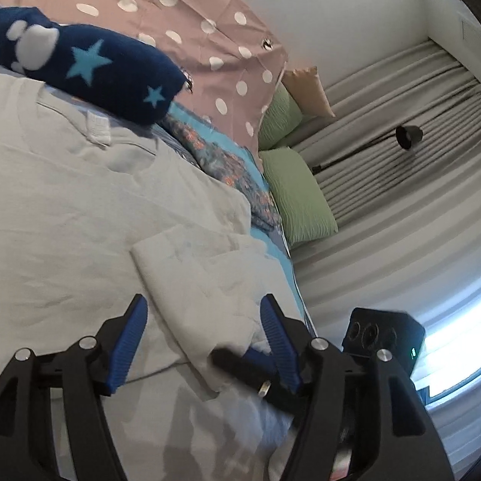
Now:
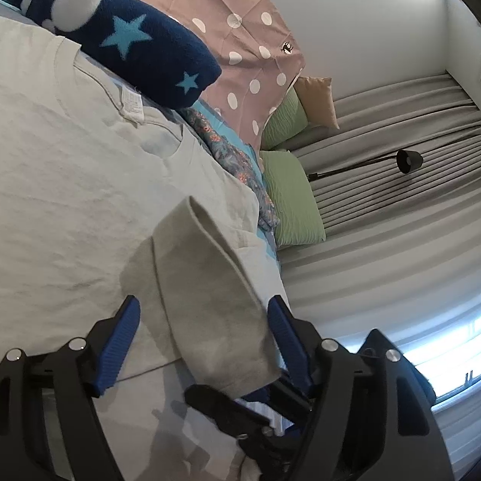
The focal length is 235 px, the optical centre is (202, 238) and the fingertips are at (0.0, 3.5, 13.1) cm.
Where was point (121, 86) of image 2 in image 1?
[87, 112]
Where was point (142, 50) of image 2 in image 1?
[104, 74]
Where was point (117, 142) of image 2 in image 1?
[82, 167]
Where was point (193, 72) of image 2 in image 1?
[156, 86]
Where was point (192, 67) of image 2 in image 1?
[154, 81]
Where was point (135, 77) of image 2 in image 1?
[103, 100]
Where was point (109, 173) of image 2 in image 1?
[74, 197]
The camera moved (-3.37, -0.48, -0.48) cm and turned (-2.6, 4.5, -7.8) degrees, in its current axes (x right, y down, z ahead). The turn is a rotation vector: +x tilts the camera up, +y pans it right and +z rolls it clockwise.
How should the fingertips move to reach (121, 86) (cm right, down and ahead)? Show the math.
Match in image 1: (87, 112)
Lens distortion: too large to triangulate
Depth ≈ 17.5 cm
Right of the camera ≈ -7.6 cm
Down from the camera ≈ -14.1 cm
From the fingertips = (right, down, depth) - fingertips = (-7.6, -14.1, 17.5) - (0.0, 3.5, 13.1) = (-7.6, -17.6, 4.4) cm
Between the fingers? no
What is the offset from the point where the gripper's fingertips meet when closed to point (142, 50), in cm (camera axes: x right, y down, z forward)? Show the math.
Match in image 1: (104, 74)
Lens distortion: too large to triangulate
Depth ≈ 18.6 cm
Right of the camera ≈ -6.5 cm
Down from the camera ≈ -20.2 cm
From the fingertips = (right, down, depth) - fingertips = (-6.5, -20.2, 18.6) - (0.0, 3.5, 13.1) = (-6.5, -23.7, 5.5) cm
Between the fingers? no
